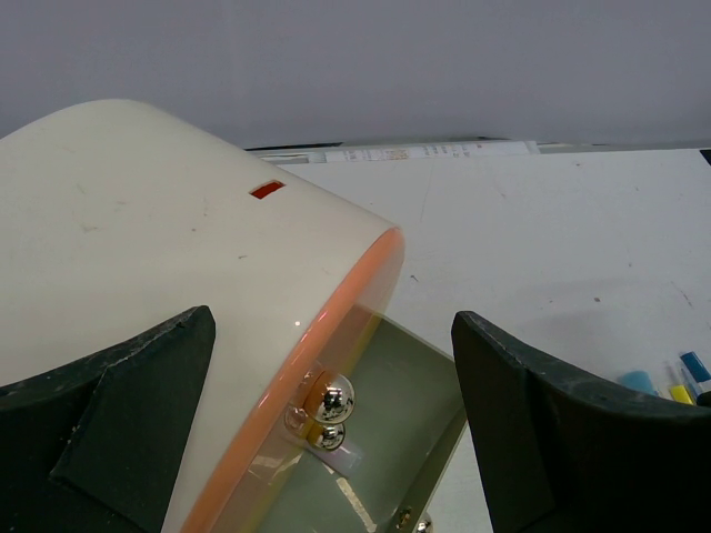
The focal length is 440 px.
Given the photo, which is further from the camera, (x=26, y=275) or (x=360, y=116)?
(x=360, y=116)

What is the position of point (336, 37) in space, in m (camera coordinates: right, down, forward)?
(-0.011, -0.236, 0.438)

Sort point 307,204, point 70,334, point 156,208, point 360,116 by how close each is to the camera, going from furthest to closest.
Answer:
point 360,116, point 307,204, point 156,208, point 70,334

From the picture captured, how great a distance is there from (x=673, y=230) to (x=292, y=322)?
57.9cm

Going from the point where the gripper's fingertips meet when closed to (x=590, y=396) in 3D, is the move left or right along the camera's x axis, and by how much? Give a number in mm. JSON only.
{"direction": "right", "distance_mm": 47}

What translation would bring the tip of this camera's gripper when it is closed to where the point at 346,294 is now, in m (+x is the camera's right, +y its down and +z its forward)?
(0.005, -0.008, 0.015)

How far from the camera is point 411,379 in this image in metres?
0.344

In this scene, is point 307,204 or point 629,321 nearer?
point 307,204

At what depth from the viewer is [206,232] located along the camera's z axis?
0.173m

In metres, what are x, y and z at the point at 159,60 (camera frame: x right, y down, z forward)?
(-0.186, -0.209, 0.429)

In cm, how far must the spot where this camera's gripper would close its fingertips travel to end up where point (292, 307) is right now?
1.7

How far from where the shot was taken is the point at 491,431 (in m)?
0.110

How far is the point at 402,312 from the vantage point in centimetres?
44.1

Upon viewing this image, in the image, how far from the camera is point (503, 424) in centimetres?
10.1

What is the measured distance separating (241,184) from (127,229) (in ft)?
0.168

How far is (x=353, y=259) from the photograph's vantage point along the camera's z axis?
0.176 m

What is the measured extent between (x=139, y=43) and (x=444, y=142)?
0.375 meters

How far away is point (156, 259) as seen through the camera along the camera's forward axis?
16.3 cm

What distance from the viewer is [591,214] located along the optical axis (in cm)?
53.6

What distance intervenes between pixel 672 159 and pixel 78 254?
0.730 meters

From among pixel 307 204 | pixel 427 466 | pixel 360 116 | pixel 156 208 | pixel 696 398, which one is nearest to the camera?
pixel 156 208

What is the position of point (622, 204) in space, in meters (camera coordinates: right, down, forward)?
(0.351, -0.084, 0.551)

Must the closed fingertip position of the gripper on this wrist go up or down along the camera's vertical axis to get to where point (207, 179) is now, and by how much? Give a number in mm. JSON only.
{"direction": "up", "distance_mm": 57}

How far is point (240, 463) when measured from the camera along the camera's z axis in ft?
0.461

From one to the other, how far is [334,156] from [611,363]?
38.5cm

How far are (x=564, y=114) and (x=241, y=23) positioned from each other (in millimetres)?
431

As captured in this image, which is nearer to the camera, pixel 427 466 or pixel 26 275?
pixel 26 275
